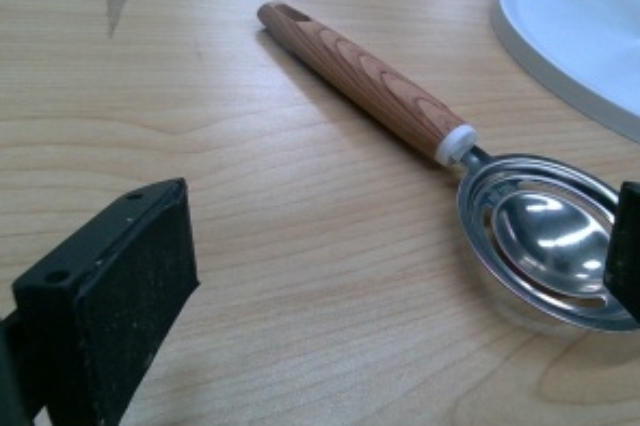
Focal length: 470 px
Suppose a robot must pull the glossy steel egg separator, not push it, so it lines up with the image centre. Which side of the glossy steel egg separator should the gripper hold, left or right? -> left
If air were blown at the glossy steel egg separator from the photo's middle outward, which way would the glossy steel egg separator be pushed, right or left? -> right
